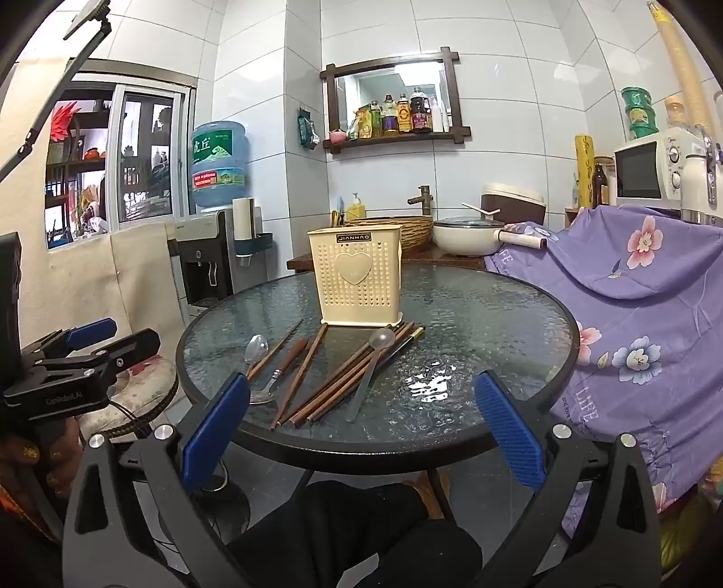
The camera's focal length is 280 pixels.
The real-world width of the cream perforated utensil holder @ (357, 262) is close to 134 mm.
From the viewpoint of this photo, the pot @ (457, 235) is 926 mm away.
